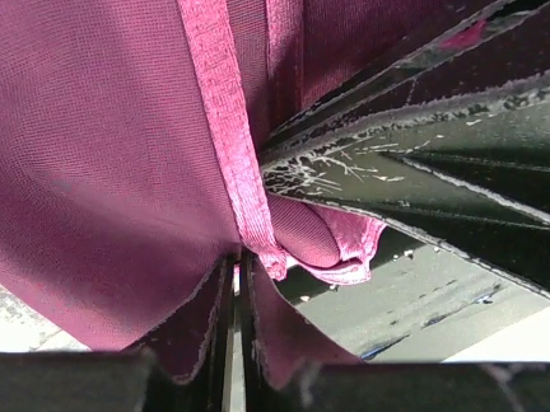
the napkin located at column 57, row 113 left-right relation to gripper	Left.
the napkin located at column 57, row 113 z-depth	10.6 cm.
